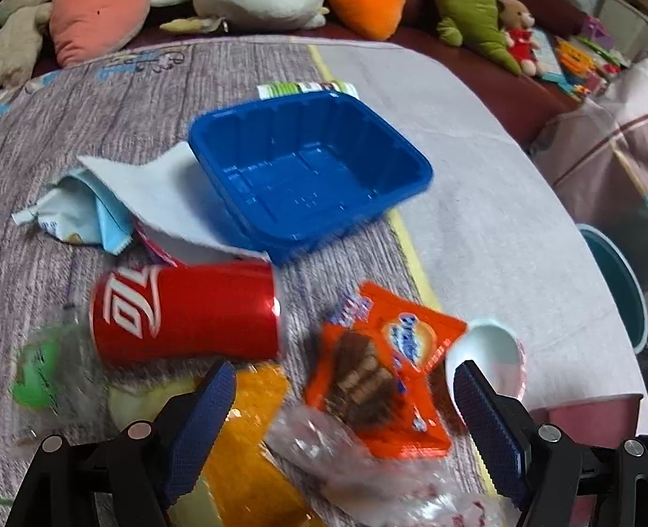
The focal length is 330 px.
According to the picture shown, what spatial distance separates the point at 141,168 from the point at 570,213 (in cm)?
69.6

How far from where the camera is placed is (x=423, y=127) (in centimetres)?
33.8

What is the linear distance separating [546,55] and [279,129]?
4.703 ft

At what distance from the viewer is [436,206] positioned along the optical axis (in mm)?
274

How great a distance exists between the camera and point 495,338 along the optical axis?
0.18 metres

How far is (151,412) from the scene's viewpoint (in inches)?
4.33

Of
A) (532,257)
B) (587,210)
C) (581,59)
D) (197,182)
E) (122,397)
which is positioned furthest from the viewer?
(581,59)

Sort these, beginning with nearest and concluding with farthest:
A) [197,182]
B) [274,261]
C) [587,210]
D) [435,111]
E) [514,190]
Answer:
[274,261]
[197,182]
[514,190]
[435,111]
[587,210]

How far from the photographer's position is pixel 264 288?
14.2cm

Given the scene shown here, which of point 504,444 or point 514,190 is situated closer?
point 504,444

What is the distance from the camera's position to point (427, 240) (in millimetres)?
252

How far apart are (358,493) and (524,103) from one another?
897 mm

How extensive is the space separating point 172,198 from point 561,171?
26.57 inches

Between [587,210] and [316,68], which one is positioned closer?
[316,68]

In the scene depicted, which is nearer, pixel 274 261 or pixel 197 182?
pixel 274 261

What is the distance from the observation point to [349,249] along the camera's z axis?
0.768 ft

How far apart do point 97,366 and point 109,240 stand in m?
0.07

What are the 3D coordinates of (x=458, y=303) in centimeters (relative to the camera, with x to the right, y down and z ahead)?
(9.7, 2.8, 22.4)

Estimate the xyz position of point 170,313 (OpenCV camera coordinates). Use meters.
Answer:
(-0.066, 0.021, 0.130)

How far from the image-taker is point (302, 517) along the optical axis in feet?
0.38

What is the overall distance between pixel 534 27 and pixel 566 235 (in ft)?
4.46

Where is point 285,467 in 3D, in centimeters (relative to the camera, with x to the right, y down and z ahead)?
(-2.1, 10.3, 14.5)

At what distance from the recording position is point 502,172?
329 mm
